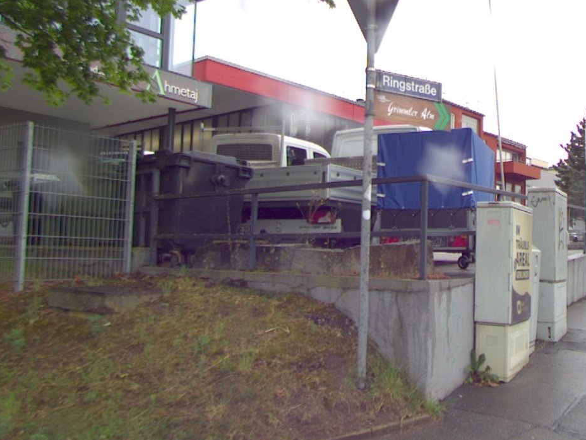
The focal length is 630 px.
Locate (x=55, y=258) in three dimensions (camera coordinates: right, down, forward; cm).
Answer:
(-247, 39, 708)

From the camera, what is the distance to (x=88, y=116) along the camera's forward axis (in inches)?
771

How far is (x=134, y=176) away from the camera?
7003mm

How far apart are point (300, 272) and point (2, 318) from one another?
252cm

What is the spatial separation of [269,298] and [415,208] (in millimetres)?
2552

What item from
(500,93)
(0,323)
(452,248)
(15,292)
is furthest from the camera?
(500,93)

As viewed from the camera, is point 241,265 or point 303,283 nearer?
point 303,283

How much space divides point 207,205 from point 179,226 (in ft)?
1.28

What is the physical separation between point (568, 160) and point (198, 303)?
3905 centimetres

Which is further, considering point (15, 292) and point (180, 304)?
point (15, 292)

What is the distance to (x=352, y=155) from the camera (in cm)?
972

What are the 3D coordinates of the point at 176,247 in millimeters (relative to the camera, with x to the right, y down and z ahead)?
(-1193, 272, 6837)

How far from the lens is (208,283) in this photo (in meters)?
5.86

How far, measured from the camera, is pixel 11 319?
5.61 m

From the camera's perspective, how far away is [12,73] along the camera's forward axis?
9.15m

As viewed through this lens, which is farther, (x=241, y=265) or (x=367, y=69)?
(x=241, y=265)

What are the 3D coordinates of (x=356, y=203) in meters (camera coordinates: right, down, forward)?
(0.83, -0.21, 8.02)

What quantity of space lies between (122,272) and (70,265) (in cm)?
129

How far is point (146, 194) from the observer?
709 centimetres

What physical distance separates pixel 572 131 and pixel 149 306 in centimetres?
3898

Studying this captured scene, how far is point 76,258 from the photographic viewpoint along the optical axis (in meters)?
7.82

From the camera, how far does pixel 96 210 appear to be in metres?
6.67

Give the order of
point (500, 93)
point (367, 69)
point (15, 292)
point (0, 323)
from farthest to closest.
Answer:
point (500, 93) > point (15, 292) > point (0, 323) > point (367, 69)
